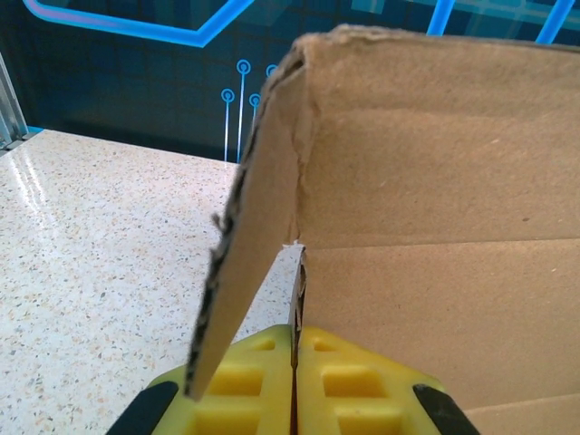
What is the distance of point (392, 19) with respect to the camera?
1.260ft

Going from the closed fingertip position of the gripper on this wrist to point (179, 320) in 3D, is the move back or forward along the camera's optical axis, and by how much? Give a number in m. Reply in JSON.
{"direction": "forward", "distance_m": 0.199}

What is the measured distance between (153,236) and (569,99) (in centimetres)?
35.3

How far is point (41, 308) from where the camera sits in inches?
11.13

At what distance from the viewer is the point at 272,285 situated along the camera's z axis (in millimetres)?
335

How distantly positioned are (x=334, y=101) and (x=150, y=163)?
0.441m

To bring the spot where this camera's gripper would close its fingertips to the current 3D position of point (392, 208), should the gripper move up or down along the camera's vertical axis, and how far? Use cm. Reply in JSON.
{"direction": "up", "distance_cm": 3.6}

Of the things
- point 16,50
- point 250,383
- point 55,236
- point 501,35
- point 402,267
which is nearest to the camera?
point 250,383

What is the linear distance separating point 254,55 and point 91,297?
31.7cm

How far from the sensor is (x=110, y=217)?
375mm

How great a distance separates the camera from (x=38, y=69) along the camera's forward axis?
46.4 centimetres

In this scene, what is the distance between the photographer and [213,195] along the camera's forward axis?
428mm

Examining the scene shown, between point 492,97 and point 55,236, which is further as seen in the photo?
point 55,236

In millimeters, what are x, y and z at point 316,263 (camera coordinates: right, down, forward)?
(7, 13, 96)

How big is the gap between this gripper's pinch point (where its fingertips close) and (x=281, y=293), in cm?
23.9

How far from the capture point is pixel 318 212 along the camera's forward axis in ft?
0.285

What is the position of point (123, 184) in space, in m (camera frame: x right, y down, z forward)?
(-0.200, -0.039, 0.422)

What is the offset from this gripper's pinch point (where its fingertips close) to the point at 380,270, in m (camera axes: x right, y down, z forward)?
(0.025, -0.019, 0.009)

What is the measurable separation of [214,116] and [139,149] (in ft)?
0.379

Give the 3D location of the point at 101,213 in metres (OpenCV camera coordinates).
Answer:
(-0.203, -0.004, 0.378)

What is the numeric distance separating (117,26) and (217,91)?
0.136m

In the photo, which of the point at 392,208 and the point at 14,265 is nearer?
the point at 392,208

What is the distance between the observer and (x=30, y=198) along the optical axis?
1.251 ft

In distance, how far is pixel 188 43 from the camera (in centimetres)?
42.3

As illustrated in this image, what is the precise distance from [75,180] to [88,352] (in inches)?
9.23

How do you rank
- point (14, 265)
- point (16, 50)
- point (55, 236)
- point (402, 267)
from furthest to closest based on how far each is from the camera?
1. point (16, 50)
2. point (55, 236)
3. point (14, 265)
4. point (402, 267)

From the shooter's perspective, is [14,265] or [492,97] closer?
[492,97]
